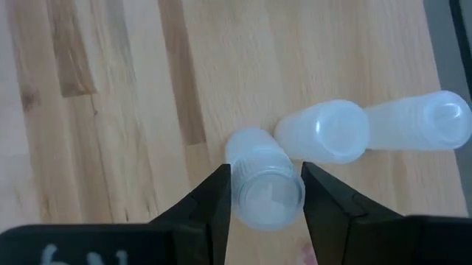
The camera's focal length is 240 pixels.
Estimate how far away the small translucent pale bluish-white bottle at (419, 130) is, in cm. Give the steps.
Physical size ≈ 2.6 cm
Edges: (416, 97), (421, 149)
Apparent size = √((421 − 416)² + (149 − 97)²) = 52 px
Depth = focal length × physical size ÷ apparent size = 240 × 2.6 ÷ 52 = 12.0 cm
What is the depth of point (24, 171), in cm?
27.5
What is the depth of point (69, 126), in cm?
28.7
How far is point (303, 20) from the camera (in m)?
0.182
